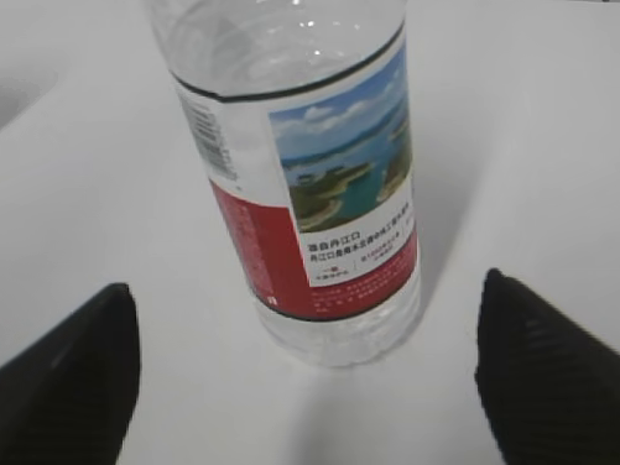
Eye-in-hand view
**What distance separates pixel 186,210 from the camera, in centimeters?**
Seen from the camera, pixel 186,210 lies at a depth of 30.1 centimeters.

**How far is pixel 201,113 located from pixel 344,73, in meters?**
Measured point to point, pixel 201,113 and pixel 344,73 are 0.037 meters apart.

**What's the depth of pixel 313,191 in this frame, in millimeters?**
Along the camera's viewing axis, pixel 313,191 is 158 millimeters out.

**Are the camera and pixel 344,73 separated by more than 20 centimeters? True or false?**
false

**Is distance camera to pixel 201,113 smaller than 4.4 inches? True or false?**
false

